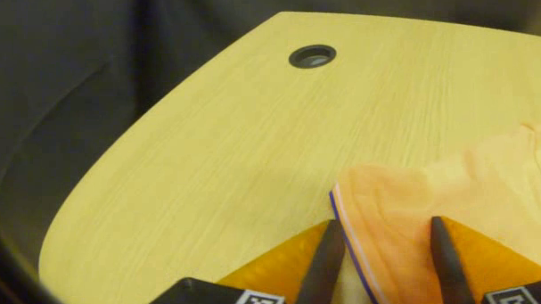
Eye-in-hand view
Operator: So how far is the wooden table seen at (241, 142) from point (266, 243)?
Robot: 3.9 in
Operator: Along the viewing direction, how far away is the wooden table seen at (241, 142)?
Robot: 9.1 in
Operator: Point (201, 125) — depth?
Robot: 10.1 in
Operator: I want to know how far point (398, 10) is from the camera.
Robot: 14.2 in
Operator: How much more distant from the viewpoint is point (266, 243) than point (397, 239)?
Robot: 1.0 in
